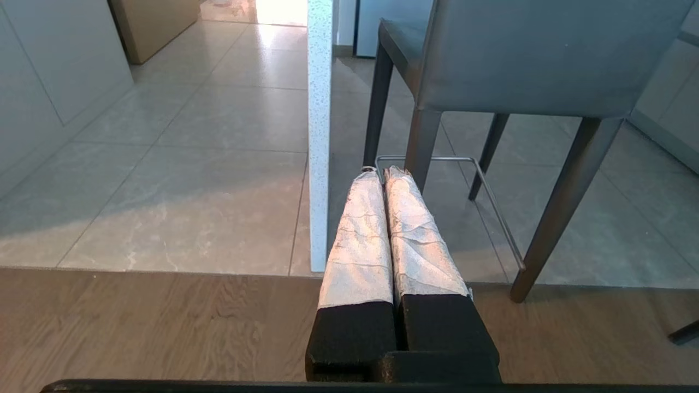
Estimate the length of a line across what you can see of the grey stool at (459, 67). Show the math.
Physical size ≈ 55.7 cm
Opposite edges: (380, 22), (606, 151)
Size in pixels = √((606 - 380)² + (151 - 22)²) = 260 px
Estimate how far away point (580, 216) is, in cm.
125.3
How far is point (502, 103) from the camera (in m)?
0.58
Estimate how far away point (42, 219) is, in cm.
107.7
